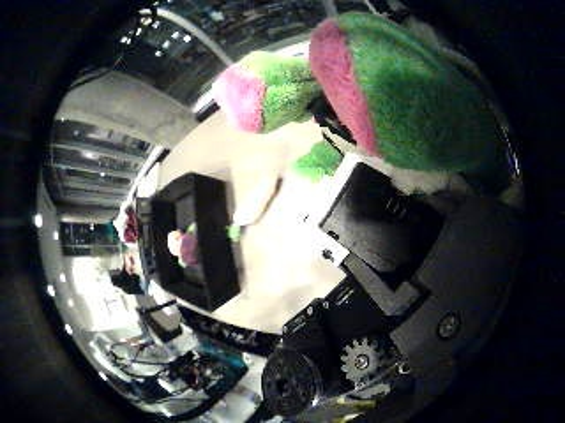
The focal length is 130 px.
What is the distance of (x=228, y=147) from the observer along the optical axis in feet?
1.49

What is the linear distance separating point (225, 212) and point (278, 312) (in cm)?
36.4

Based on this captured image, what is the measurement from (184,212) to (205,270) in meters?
0.37

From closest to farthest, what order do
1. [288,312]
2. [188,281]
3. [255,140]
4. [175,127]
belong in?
[288,312] < [255,140] < [188,281] < [175,127]

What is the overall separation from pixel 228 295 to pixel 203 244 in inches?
7.06

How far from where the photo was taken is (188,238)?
420mm

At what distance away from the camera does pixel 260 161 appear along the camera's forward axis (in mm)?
398

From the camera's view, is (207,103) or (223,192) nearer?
(223,192)

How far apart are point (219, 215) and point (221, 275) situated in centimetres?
18.0

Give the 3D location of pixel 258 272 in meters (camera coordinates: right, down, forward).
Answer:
(-0.066, 0.195, 0.379)

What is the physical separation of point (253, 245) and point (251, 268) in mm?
76

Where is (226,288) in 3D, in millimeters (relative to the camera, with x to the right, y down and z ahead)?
(-161, 240, 345)

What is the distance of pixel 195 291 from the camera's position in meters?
0.40

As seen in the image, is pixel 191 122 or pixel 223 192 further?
pixel 191 122

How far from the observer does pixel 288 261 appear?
13.63 inches

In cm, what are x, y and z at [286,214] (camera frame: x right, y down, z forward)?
(1.7, 1.5, 35.7)

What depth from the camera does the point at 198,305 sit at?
30.0 cm

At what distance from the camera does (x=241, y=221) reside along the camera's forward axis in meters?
0.35

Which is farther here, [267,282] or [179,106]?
[179,106]

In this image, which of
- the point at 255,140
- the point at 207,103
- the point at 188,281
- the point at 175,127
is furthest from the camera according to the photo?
the point at 207,103

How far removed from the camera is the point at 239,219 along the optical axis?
13.66 inches

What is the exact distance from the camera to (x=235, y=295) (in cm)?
37.1

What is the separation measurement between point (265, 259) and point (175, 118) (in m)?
1.70
